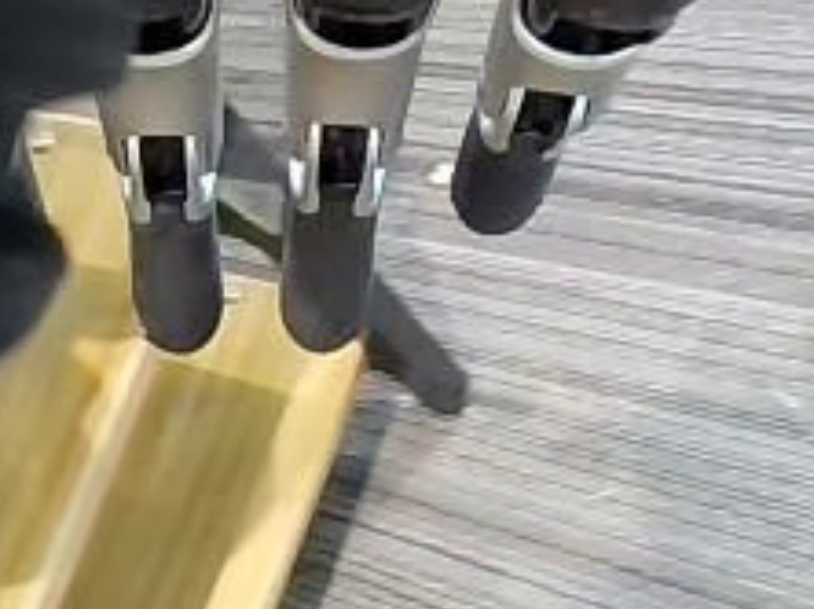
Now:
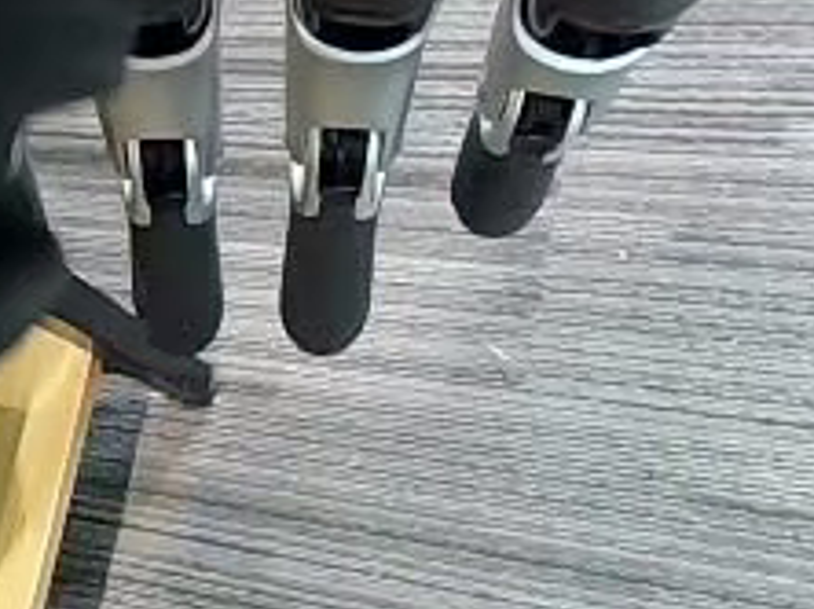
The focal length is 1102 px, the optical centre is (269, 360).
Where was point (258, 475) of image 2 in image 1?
[501, 492]
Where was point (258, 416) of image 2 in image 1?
[509, 433]
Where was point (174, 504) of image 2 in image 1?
[409, 510]
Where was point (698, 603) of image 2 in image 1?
out of view
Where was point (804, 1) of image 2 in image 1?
out of view
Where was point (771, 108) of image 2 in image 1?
out of view
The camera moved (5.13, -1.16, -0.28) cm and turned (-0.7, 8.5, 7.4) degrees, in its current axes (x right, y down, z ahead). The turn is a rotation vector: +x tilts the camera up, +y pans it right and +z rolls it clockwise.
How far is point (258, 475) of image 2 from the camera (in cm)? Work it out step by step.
Same point in image 1: (501, 492)
Lens distortion: small
Without the rotation = (501, 492) rotated by (0.7, -8.5, -7.4) degrees = (348, 456)
Shift in x = 348 - 258 = 90 px
Pixels from centre = 348 - 269 = 79 px
Depth = (focal length * move right - pixels from centre * move ahead) / shift = (1102 * 5.13 - 79 * (-0.28)) / 90 = (5653.26 - (-22.12)) / 90 = 5675.38 / 90 = 63.1 cm
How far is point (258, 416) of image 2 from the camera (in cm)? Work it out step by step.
Same point in image 1: (509, 433)
Lens distortion: small
Without the rotation = (509, 433) rotated by (0.7, -8.5, -7.4) degrees = (349, 398)
Shift in x = 349 - 258 = 91 px
Pixels from centre = 349 - 269 = 80 px
Depth = (focal length * move right - pixels from centre * move ahead) / shift = (1102 * 5.13 - 80 * (-0.28)) / 91 = (5653.26 - (-22.4)) / 91 = 5675.66 / 91 = 62.4 cm
